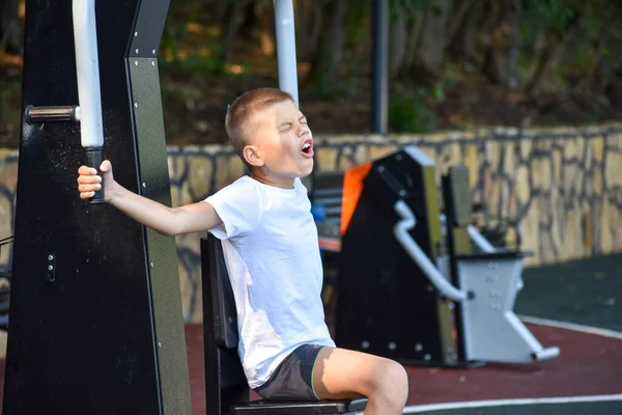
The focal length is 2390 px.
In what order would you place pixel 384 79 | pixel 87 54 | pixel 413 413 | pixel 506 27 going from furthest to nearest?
1. pixel 506 27
2. pixel 384 79
3. pixel 413 413
4. pixel 87 54

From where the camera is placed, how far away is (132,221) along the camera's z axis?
7285 millimetres

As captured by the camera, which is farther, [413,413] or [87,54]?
[413,413]

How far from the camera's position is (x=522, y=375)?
14031 millimetres

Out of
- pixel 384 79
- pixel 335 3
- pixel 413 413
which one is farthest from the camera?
pixel 335 3

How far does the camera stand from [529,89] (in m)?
36.8

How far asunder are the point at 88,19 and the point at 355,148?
46.9ft

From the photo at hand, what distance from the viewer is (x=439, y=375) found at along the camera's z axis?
1402cm

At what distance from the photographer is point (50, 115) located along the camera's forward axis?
24.1 feet

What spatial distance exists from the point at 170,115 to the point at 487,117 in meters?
6.68

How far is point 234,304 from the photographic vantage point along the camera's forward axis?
7.79 metres

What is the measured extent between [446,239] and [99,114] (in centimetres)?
928

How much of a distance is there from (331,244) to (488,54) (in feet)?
71.4

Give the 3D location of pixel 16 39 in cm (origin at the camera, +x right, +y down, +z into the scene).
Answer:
(-373, -212, 3027)

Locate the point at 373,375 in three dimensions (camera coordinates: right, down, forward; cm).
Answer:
(19, 50, 720)

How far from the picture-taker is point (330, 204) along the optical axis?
19.3 meters

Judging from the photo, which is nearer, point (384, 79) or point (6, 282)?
point (6, 282)

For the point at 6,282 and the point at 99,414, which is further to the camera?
the point at 6,282

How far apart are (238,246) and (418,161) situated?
663 cm

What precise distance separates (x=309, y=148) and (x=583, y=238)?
17.4m

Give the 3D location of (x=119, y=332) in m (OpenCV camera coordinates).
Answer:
(-0.59, 0.38, 7.34)

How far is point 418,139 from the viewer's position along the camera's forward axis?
21.9 m

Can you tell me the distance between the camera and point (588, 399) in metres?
12.8
